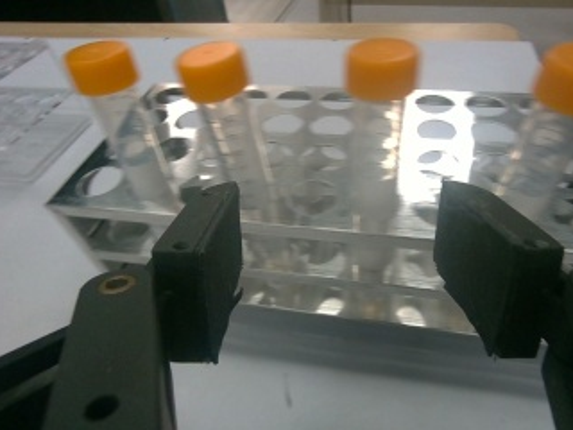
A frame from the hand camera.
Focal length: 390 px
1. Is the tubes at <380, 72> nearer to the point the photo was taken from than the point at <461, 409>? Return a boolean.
True
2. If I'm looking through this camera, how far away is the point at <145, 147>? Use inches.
Roughly 5.9 inches from the viewpoint.
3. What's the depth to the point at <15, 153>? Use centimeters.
About 31.4 centimeters.
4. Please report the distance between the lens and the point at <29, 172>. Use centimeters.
30.5 centimeters.
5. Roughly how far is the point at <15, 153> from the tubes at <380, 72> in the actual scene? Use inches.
It's about 12.5 inches.
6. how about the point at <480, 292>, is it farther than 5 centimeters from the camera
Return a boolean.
True
